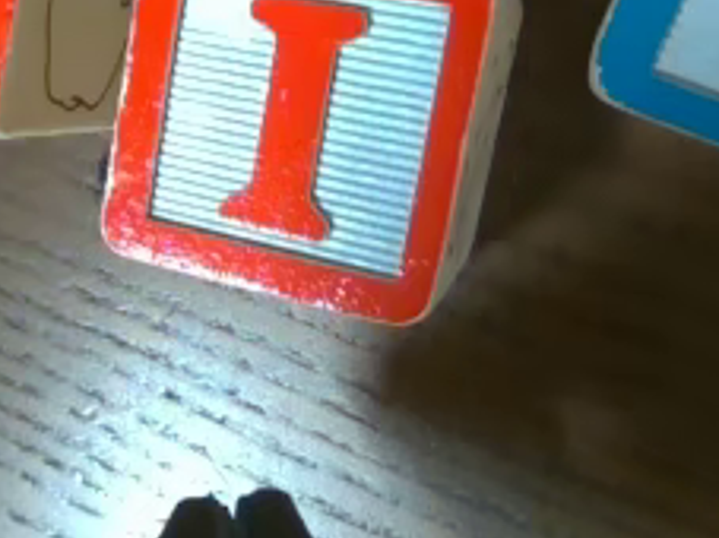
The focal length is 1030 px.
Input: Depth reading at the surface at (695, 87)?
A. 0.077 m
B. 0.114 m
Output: A
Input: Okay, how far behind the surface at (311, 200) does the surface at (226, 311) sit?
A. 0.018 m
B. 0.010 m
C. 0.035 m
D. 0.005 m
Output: C
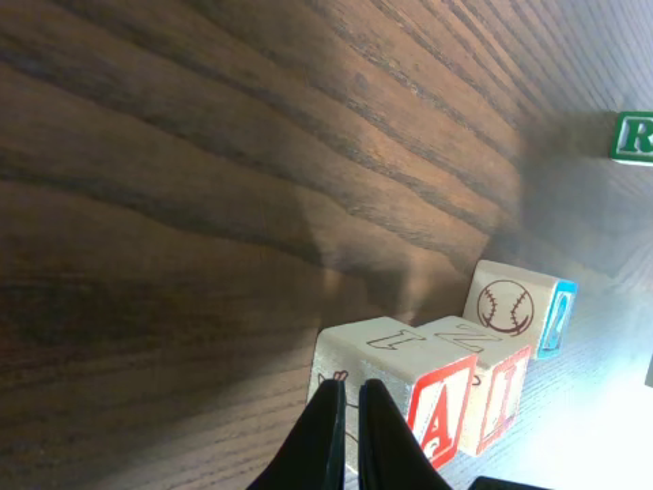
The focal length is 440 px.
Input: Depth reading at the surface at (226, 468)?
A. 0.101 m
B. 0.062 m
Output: A
